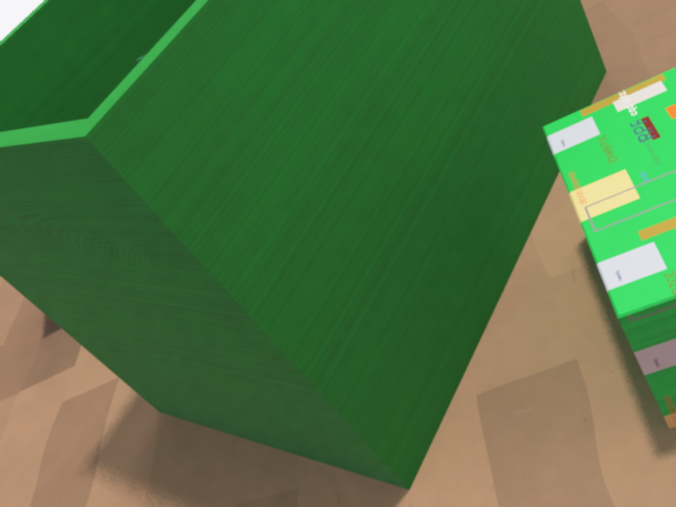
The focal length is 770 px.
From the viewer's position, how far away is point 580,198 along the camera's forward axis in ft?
1.038

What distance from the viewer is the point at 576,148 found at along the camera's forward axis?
339 millimetres

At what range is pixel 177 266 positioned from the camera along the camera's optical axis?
10.81 inches

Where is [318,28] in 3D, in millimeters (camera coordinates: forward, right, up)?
(298, -7, 88)

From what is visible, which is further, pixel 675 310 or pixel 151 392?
pixel 151 392

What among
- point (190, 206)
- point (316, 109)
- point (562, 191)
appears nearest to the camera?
point (190, 206)

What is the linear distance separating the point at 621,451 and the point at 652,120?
140mm

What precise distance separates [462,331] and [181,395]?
16.0 centimetres

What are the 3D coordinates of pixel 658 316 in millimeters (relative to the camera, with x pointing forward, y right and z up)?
(267, 112, -22)

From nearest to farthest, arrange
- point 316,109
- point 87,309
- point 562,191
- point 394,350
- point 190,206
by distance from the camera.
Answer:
point 190,206 → point 316,109 → point 394,350 → point 87,309 → point 562,191

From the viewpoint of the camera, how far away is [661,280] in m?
0.268

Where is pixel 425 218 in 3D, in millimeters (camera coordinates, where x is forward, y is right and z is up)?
(355, 40, 16)

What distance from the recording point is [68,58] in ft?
1.395

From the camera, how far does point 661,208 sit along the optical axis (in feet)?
0.953

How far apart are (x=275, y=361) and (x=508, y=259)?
163mm

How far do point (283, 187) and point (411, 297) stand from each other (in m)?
0.093

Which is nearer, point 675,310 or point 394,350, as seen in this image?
point 675,310

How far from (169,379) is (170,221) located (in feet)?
0.592

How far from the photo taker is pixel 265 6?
27.8cm

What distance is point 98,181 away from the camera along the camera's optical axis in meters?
0.249

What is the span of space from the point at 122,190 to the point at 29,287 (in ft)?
0.607

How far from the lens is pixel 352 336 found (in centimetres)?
32.0
